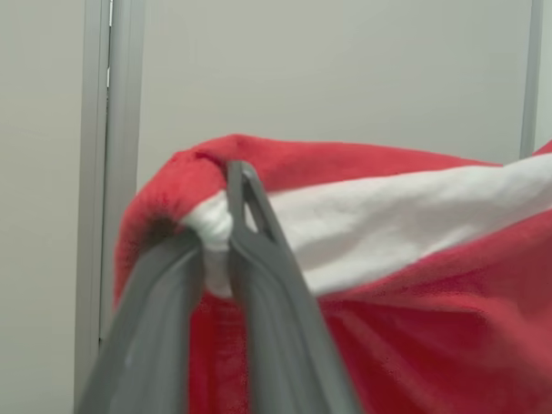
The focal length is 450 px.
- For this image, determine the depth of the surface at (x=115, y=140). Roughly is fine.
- 50 cm, roughly.
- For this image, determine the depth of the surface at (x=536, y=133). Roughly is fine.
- 102 cm, roughly.
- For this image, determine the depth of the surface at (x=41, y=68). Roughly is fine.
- 44 cm, roughly.
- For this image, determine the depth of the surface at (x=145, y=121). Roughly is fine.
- 52 cm, roughly.
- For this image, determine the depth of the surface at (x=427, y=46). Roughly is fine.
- 82 cm, roughly.
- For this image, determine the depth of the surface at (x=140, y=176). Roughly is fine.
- 52 cm, roughly.
